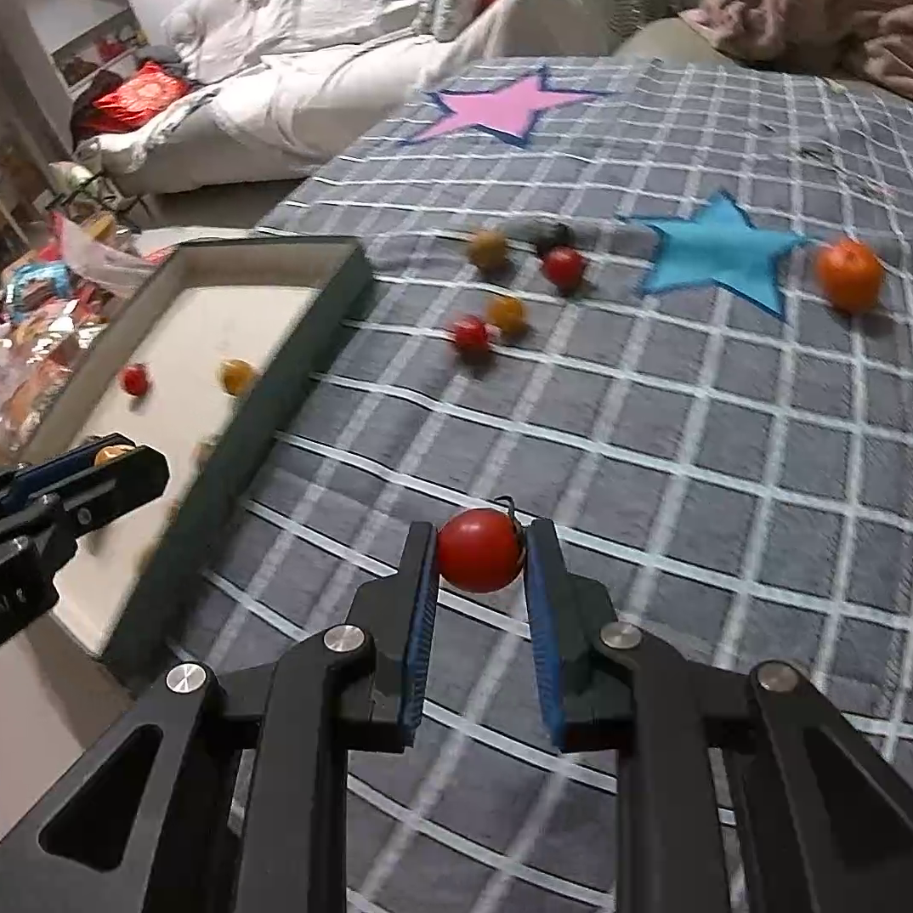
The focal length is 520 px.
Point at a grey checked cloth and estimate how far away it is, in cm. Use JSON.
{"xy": [823, 492], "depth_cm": 18.2}
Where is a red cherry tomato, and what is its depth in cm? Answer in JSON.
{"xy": [479, 549], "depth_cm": 11.1}
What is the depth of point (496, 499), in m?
0.22
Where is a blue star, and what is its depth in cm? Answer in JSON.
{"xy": [714, 246], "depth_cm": 27.7}
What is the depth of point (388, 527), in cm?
22.5
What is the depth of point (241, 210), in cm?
181.1
